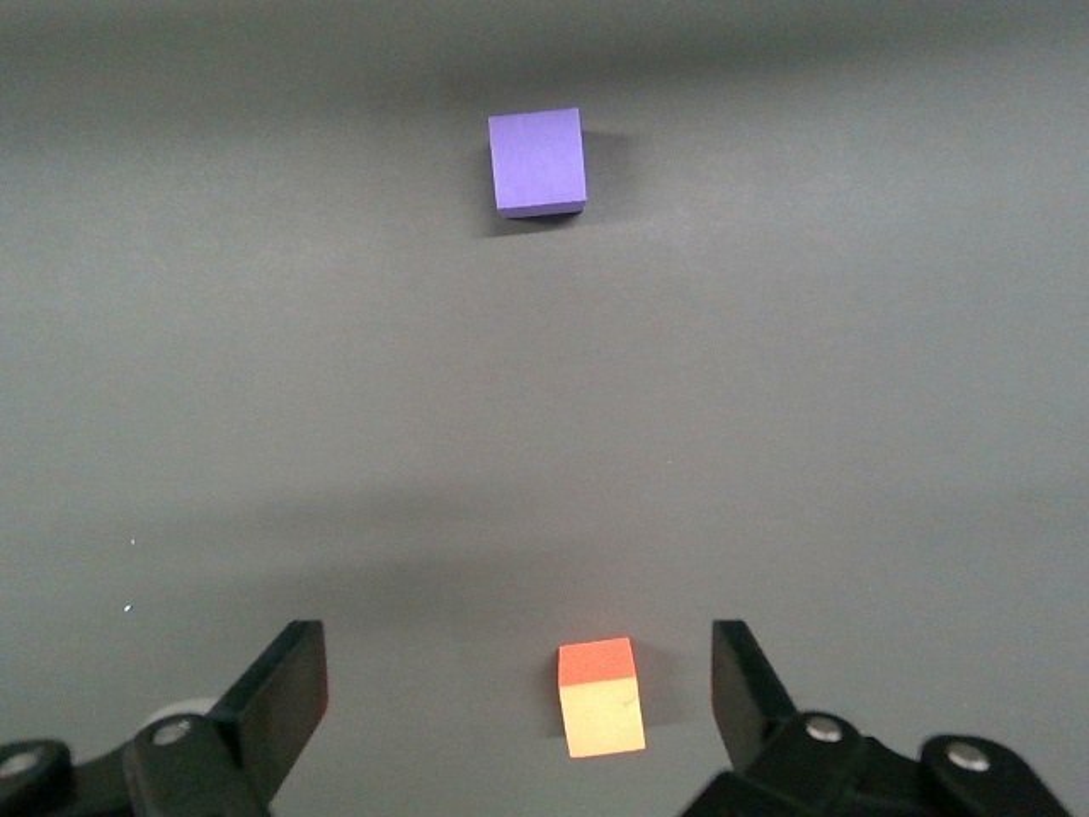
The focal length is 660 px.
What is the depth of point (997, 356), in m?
0.513
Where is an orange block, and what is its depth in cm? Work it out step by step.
Pixel: (599, 688)
Edge pixels: (562, 703), (636, 693)
Size in the image = √((636 - 562)² + (703 - 693)²) = 75 px
Actual size ≈ 5.9 cm
Distance from the camera = focal length × actual size / size in the image = 660 × 5.9 / 75 = 51.9 cm
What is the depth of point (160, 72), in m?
0.491
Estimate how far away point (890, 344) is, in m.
0.514
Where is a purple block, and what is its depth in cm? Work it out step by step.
Pixel: (538, 171)
Edge pixels: (492, 167), (582, 159)
Size in the image = √((582 - 492)² + (167 - 159)²) = 90 px
Actual size ≈ 6.1 cm
Distance from the camera = focal length × actual size / size in the image = 660 × 6.1 / 90 = 44.7 cm
